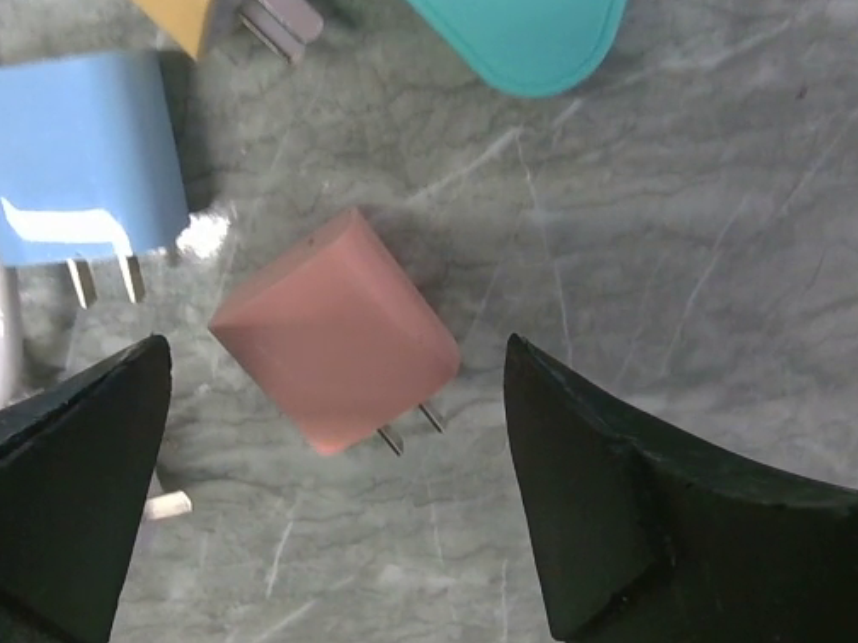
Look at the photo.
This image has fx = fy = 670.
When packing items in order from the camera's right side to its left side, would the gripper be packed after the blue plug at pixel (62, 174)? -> no
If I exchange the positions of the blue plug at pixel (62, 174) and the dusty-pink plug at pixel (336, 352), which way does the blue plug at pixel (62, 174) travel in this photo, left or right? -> right
